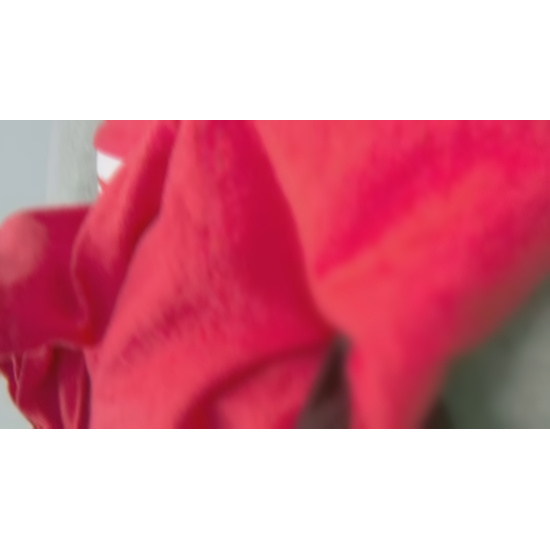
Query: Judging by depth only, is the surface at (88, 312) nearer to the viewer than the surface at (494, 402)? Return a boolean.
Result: false
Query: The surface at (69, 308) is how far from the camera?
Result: The surface at (69, 308) sits 14.1 cm from the camera.
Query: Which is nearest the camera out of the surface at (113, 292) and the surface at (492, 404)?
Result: When the surface at (113, 292) and the surface at (492, 404) are compared by distance to the camera, the closer is the surface at (492, 404).
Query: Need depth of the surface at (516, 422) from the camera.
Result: Looking through the camera, the surface at (516, 422) is about 6.7 cm away.
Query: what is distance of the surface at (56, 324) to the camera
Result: The distance between the lens and the surface at (56, 324) is 13.9 cm.
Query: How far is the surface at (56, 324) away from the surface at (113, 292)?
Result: The estimated distance from the surface at (113, 292) to the surface at (56, 324) is 2.1 cm.
